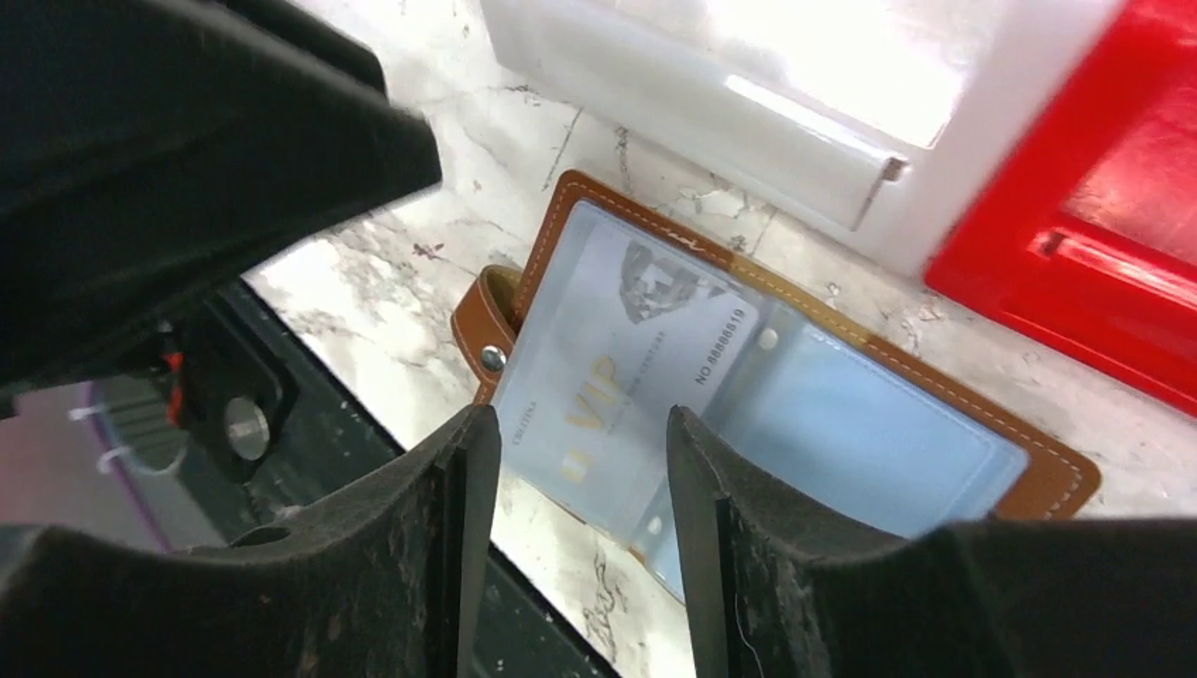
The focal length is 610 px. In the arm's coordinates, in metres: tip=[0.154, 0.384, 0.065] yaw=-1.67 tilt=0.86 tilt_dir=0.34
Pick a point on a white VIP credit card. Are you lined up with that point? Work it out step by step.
White VIP credit card: pixel (637, 331)
Going straight down, the gripper lands at: (646, 390)
Offset right in the image ≈ -0.003 m
Offset up in the image ≈ 0.018 m
Image right, in the arm's axes = (cos(yaw), sin(yaw)) = (cos(-1.67), sin(-1.67)) = (-0.099, -0.995)
Image up, in the arm's axes = (-sin(yaw), cos(yaw)) = (0.995, -0.099)
Move = offset right × image right + offset up × image up = -0.003 × (-0.099, -0.995) + 0.018 × (0.995, -0.099) = (0.018, 0.001) m
New position = tip + move = (0.154, 0.384) + (0.018, 0.001) = (0.172, 0.385) m
Distance to move = √(0.018² + 0.001²) = 0.018 m
Lined up (within 0.02 m)? 0.018 < 0.02, so yes
